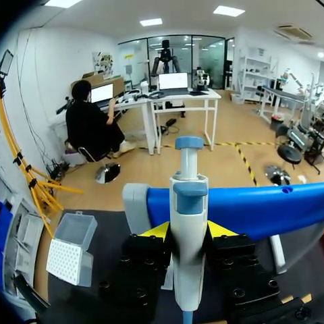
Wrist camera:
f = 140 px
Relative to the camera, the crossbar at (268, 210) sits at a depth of 0.10 m.
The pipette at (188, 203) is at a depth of 0.08 m.
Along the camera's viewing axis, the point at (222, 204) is 0.11 m out.
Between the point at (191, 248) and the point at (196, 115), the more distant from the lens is the point at (196, 115).
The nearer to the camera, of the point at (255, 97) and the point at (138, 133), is the point at (138, 133).
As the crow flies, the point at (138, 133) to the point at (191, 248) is 2.19 m.
